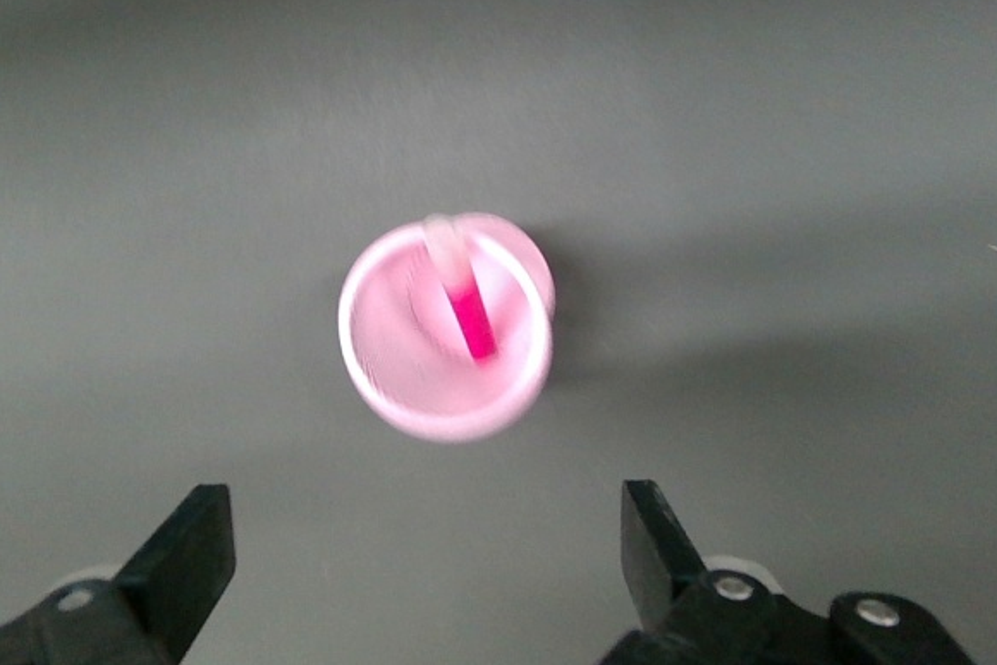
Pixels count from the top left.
From where the picture was taken, the pink cup near (418, 370) is about 13.1 inches away.
Compared with the fingertips, the pink cup near (418, 370) sits off to the side by 0.6 inches to the left.
